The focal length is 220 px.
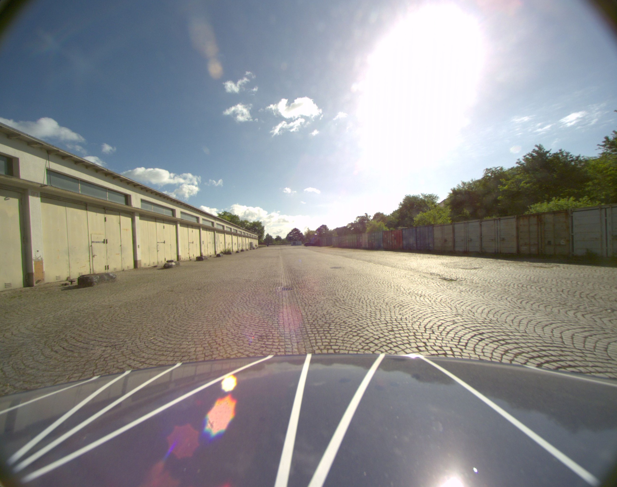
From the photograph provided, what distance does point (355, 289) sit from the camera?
7.20 meters

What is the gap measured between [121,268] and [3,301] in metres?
6.27

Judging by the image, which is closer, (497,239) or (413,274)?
(413,274)

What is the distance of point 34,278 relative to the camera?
8.25 m

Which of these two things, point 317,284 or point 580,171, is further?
point 580,171

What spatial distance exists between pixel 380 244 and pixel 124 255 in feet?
93.4

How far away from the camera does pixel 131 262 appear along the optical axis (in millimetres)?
13861

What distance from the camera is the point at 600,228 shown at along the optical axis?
10.1m

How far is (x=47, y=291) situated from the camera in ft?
26.5

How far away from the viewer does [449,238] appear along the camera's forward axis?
747 inches

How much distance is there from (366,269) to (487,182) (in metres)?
38.9

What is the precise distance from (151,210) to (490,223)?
81.0ft

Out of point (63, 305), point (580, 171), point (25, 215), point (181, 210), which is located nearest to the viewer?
point (63, 305)

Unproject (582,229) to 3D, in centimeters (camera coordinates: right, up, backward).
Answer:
(1350, 83, -1074)

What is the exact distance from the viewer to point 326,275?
10323 mm

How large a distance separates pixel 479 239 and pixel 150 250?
24.4 metres

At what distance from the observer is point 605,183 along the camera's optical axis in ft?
90.4

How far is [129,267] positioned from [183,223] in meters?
8.55

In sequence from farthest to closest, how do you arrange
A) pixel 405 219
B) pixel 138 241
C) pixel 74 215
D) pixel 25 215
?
1. pixel 405 219
2. pixel 138 241
3. pixel 74 215
4. pixel 25 215

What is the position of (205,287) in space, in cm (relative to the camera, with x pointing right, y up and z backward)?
(-408, -162, -850)

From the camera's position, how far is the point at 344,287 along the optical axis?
7.68 meters

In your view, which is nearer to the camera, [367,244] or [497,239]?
[497,239]

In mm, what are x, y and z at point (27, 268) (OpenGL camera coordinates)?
(-10631, -846, -8151)
